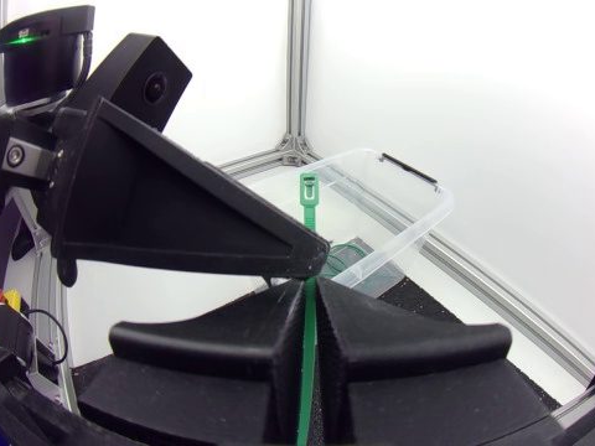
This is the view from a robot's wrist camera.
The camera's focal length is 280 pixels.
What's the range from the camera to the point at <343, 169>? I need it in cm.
It's roughly 44.5cm from the lens.
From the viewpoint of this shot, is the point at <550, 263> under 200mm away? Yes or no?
no
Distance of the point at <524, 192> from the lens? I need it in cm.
Around 34.0cm.
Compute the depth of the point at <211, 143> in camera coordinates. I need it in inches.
Roughly 26.6in from the viewpoint.
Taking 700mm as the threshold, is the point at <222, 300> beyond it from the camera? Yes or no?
no
